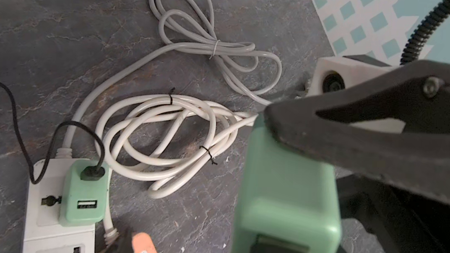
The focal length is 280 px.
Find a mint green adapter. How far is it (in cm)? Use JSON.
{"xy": [286, 210], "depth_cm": 7.4}
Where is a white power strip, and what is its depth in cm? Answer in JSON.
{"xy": [56, 247], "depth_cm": 21.3}
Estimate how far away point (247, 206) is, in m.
0.08
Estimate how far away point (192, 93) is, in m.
0.37
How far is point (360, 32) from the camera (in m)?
0.65
